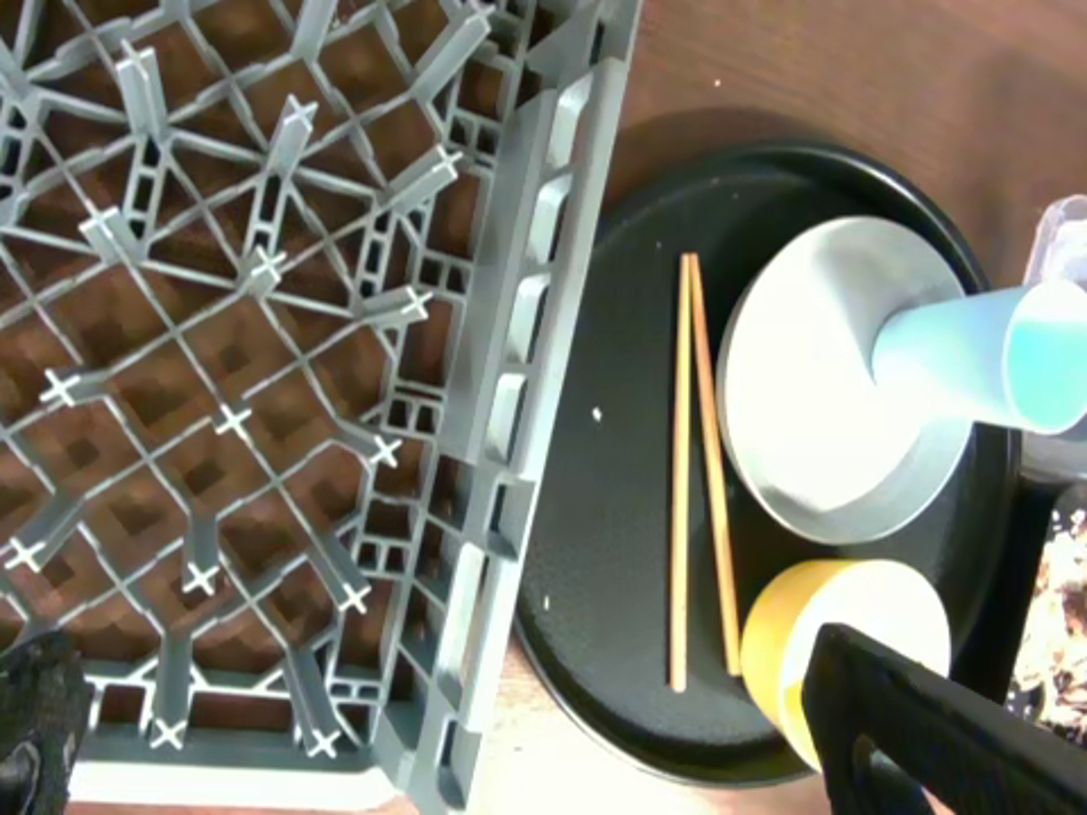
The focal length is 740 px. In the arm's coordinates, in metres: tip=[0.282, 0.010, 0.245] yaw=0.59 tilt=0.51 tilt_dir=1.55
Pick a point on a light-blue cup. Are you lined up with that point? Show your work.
Light-blue cup: at (988, 358)
Where the gripper would land: (277, 462)
Gap right in the image ≈ 0.342 m
Gap up in the image ≈ 0.051 m
Image right, in the arm's axes = (cos(yaw), sin(yaw)) = (cos(0.59), sin(0.59)) = (0.831, 0.556)
Image up, in the arm's axes = (-sin(yaw), cos(yaw)) = (-0.556, 0.831)
Move = gap right × image right + gap up × image up = 0.342 × (0.831, 0.556) + 0.051 × (-0.556, 0.831) = (0.256, 0.233) m
Target = tip + move = (0.282, 0.010) + (0.256, 0.233) = (0.538, 0.243) m
Distance to move = √(0.256² + 0.233²) = 0.346 m
Lined up (within 0.02 m)? 0.346 ≥ 0.02, so no
